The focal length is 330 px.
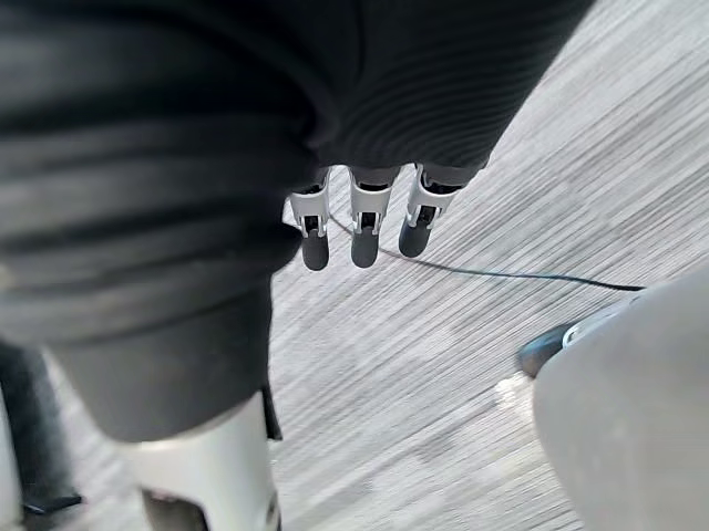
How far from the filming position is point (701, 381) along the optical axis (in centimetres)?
14.0

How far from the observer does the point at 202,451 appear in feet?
0.212

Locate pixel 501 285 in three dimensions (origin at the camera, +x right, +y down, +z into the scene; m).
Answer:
(0.251, 0.011, 0.539)

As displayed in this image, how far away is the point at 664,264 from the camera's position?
1.510 ft

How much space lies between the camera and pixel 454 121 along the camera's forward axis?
0.067 meters

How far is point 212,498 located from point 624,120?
26.17 inches

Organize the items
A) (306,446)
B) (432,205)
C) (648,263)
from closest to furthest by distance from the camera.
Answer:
(432,205) → (648,263) → (306,446)

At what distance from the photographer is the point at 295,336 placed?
68.7cm

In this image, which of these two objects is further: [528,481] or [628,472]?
[528,481]

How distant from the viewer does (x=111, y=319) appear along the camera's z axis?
4.9 cm

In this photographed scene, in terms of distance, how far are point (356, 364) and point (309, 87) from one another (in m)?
0.611

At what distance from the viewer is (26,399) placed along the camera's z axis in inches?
38.47

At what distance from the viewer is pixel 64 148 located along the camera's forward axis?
37mm

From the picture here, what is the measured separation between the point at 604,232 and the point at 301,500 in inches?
27.98

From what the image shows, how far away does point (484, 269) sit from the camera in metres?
0.549

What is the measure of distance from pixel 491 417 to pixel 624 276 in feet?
0.940

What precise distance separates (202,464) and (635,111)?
2.212 ft

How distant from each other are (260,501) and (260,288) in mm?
53

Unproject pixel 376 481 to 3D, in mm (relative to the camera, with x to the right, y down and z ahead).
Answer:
(55, 366, 604)

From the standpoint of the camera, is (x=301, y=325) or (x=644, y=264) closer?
(x=644, y=264)

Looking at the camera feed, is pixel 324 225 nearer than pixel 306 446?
Yes

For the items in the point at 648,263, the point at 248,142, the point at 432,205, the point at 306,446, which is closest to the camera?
the point at 248,142

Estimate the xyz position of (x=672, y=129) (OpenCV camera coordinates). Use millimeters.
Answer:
(462, -211, 462)
